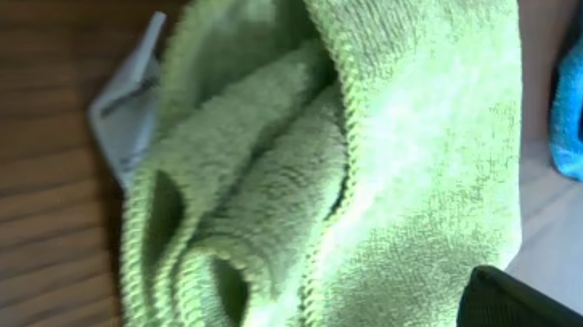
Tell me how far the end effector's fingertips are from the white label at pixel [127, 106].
4.6 cm
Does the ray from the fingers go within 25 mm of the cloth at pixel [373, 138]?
no
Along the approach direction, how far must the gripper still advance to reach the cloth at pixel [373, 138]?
4.0 cm
